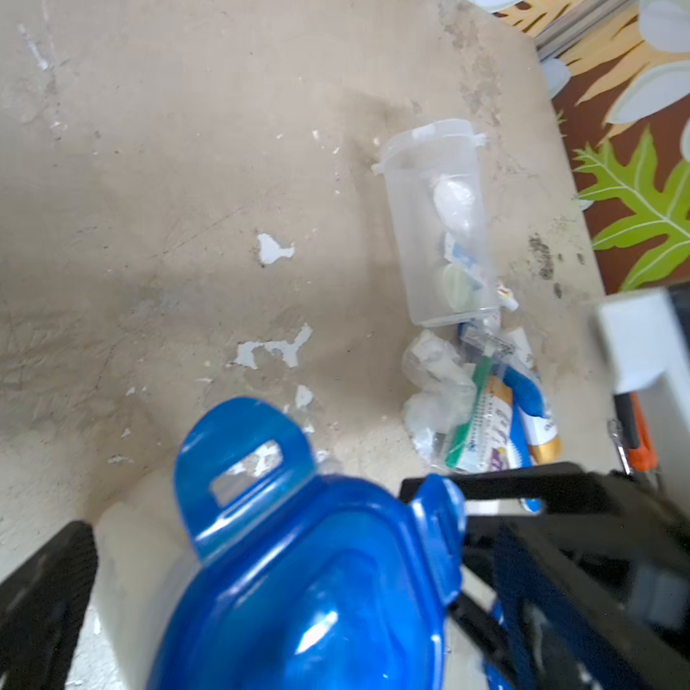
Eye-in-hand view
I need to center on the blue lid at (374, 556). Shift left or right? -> From what I can see, right.
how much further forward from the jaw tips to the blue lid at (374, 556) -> It's 0.012 m.
